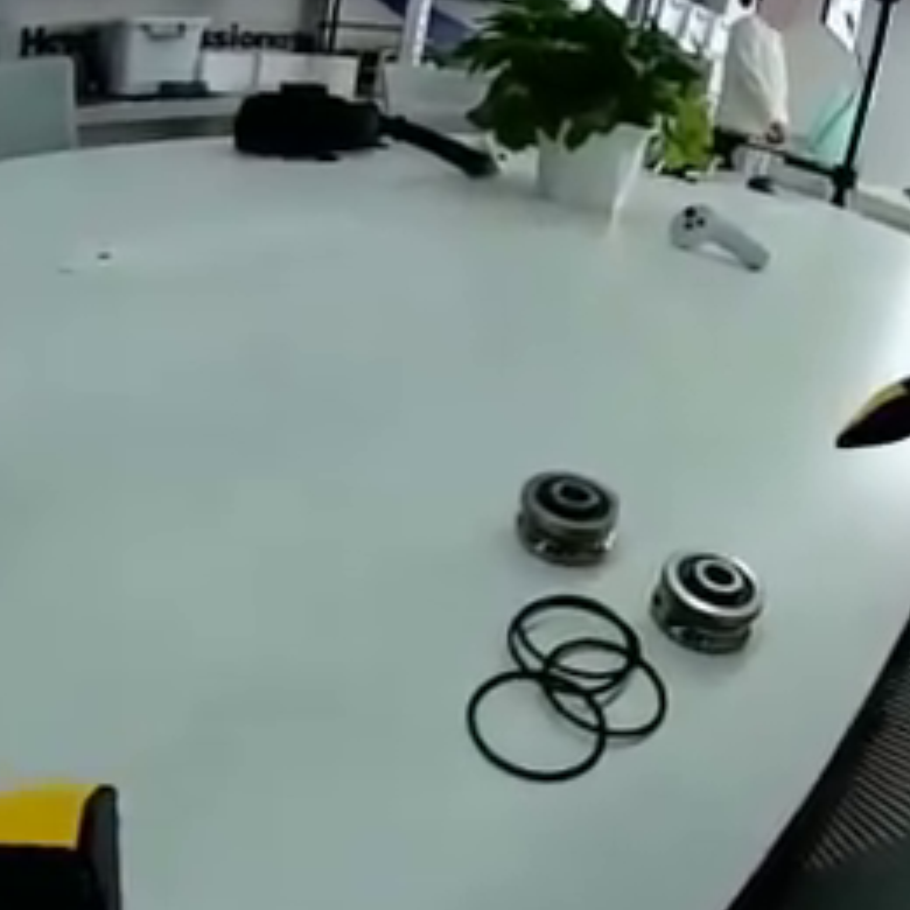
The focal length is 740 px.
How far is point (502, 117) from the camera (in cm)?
89.8
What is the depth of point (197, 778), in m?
0.174
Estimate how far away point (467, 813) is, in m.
0.188
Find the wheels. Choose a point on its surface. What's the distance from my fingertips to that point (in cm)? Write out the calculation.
Where the fingertips would meet: pixel (580, 805), depth ≈ 11.6 cm
Wheels: pixel (701, 596), depth ≈ 26.4 cm
Ahead = object depth − fingertip depth = 26.4 − 11.6 = 14.8 cm
Right of the fingertips ≈ 4.9 cm
Down from the fingertips ≈ -0.8 cm
Total distance = √(ahead² + right² + down²) = √(14.8² + 4.9² + (-0.8)²) = 15.6 cm
